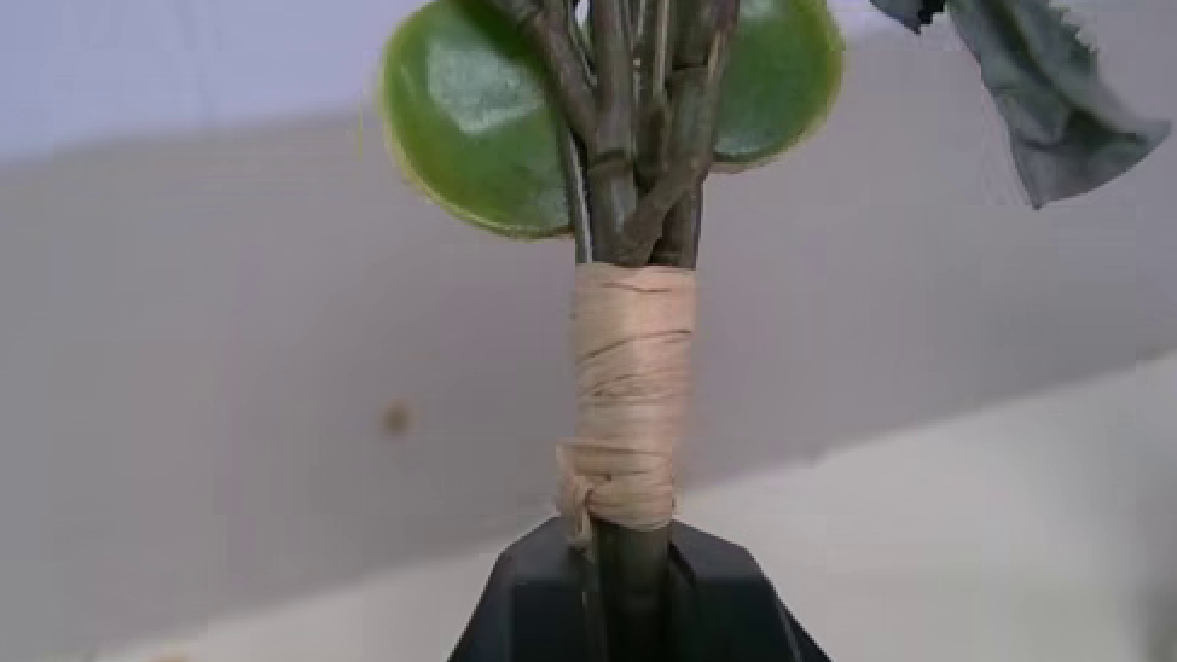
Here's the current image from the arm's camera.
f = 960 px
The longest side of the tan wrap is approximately 23 mm.
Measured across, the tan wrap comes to 10 mm.
